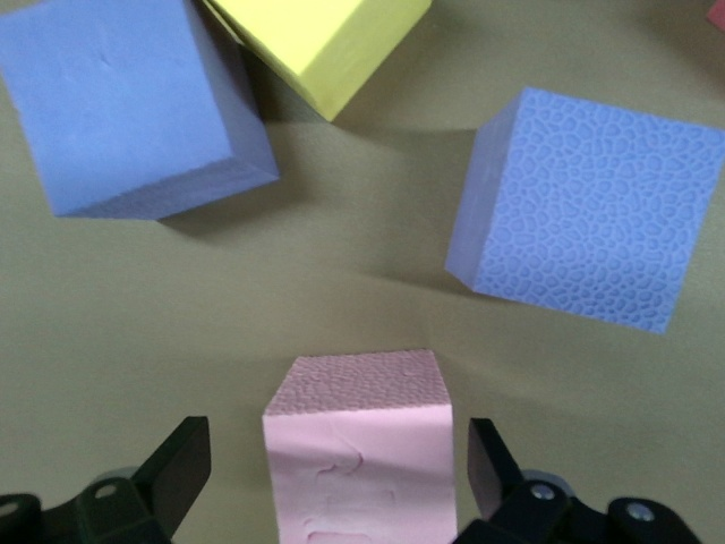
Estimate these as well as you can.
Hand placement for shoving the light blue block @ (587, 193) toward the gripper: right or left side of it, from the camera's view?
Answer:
right
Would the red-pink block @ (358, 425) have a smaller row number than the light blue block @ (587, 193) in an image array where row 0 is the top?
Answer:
no
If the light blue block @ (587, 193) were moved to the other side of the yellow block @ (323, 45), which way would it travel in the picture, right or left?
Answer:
left
